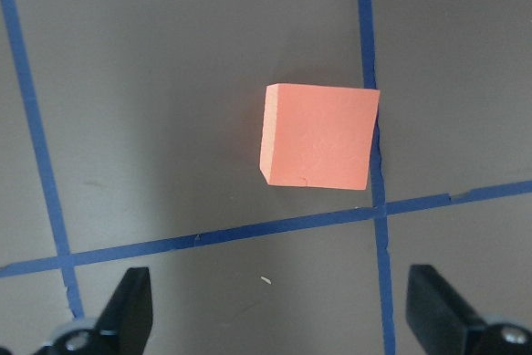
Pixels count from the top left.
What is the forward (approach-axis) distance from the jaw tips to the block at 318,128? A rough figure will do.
roughly 11 cm

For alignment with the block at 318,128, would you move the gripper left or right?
right

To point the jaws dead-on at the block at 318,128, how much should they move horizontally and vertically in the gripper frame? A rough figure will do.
3 cm to the right and 5 cm up

